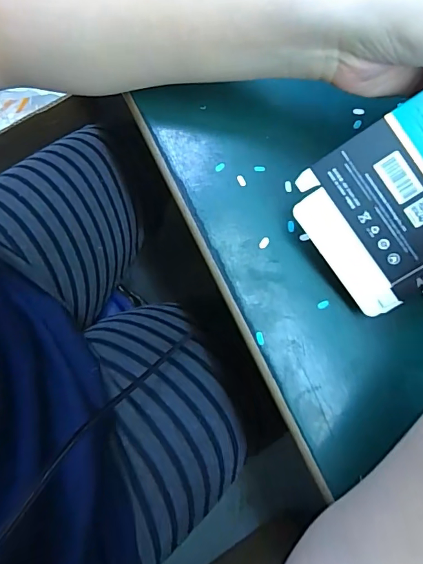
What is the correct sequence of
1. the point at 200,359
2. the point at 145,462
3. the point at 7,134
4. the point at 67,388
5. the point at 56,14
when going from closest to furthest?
the point at 56,14, the point at 67,388, the point at 145,462, the point at 200,359, the point at 7,134

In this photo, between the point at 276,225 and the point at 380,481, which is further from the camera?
the point at 276,225

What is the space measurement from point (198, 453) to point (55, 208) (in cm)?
30.0

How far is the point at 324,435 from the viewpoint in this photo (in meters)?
0.258

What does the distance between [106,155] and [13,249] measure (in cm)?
17.5

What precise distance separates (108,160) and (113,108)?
154mm

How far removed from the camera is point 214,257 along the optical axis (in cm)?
26.6

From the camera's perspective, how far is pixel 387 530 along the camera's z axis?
0.668ft

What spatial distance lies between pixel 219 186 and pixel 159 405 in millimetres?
264

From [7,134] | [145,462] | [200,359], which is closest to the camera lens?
[145,462]

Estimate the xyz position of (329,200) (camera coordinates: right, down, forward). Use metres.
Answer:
(0.062, -0.045, 0.224)

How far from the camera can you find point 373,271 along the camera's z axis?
0.236 meters

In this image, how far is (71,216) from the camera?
1.669 feet

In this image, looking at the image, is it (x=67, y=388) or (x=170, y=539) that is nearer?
(x=67, y=388)

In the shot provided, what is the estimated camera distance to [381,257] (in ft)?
0.762

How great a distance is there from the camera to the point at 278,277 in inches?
10.44

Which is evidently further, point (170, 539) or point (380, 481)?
point (170, 539)

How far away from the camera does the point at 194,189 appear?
0.269 meters

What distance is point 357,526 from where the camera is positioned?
0.710 feet

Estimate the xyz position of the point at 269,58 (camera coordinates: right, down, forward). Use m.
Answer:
(0.031, -0.118, 0.206)

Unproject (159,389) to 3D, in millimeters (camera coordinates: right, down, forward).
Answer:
(-50, 95, 466)

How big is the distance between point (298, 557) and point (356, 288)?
0.127 m

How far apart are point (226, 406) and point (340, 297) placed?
0.878ft
